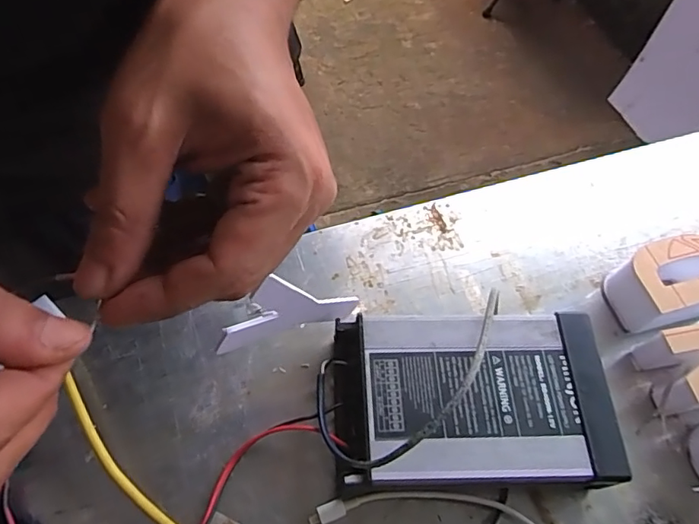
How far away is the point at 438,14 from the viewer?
78.14 inches

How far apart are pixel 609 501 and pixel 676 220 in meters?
0.271

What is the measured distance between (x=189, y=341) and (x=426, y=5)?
6.380ft

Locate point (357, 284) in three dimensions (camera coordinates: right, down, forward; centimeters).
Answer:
(0.6, 1.8, 43.3)

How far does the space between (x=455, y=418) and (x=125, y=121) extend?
0.866ft

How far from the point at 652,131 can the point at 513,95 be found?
1.468 feet

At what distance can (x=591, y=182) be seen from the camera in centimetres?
50.8

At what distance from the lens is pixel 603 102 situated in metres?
1.803

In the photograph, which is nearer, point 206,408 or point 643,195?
point 206,408

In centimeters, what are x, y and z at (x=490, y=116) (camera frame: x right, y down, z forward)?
(45.3, -46.8, 172.7)

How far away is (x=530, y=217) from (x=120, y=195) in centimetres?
40.1

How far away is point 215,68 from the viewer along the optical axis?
17.1 centimetres

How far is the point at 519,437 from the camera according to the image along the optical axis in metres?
0.335

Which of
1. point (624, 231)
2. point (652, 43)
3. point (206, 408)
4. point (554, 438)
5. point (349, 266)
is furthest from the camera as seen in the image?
point (652, 43)

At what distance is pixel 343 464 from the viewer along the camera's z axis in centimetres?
36.2

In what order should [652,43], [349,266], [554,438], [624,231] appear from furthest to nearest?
[652,43], [624,231], [349,266], [554,438]

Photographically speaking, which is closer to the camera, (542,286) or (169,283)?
(169,283)

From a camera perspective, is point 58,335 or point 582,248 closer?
point 58,335

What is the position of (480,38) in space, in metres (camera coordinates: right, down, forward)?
(0.474, -0.812, 1.948)

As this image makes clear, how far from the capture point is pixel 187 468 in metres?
0.350

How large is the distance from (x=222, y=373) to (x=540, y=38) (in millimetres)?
2032

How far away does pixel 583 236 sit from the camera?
482 millimetres

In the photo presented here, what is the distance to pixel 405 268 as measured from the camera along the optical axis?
0.445 m
